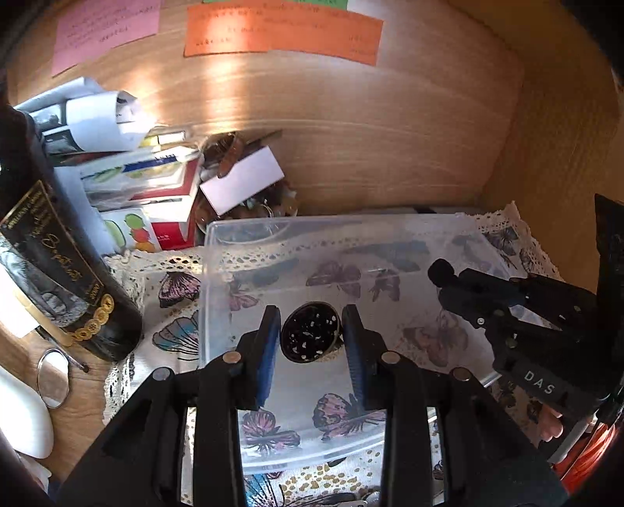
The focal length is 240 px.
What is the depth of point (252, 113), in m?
0.22
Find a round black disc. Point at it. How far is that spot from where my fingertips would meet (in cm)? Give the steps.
Where the fingertips would meet: at (312, 314), depth ≈ 13.1 cm
Round black disc: at (311, 331), depth ≈ 11.5 cm
Forward = object depth - fingertip depth = 11.5 - 13.1 = -1.6 cm
Right of the fingertips ≈ -0.1 cm
Down from the fingertips ≈ 0.5 cm
Distance = sqrt(forward^2 + right^2 + down^2) = sqrt((-1.6)^2 + (-0.1)^2 + 0.5^2) = 1.7 cm
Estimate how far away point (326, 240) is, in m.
0.26
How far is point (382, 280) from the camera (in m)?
0.24
